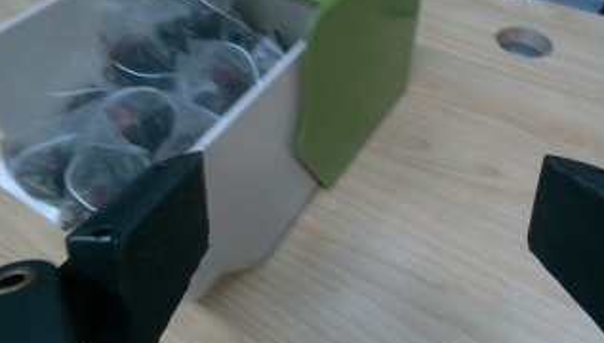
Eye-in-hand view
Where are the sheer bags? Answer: The sheer bags are in the white box.
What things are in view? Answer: A white box, several sheer bags with dark contents, a green panel and black gripper fingers are in view.
Does the sachets located at (x=134, y=92) sit beyond the 500 millimeters mark from the camera? True or false? Answer: False.
What's the camera depth reading for the box wall located at (x=252, y=168), in millimetres? A rough figure will do. Just the number. Answer: 180
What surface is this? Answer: It is a light wooden surface with visible grain and a round hole in it.
Can you tell me which is farther away, the green lid located at (x=353, y=35) or point (x=566, y=256)? Answer: green lid located at (x=353, y=35)
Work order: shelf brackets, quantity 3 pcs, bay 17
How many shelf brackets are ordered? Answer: 3 pcs
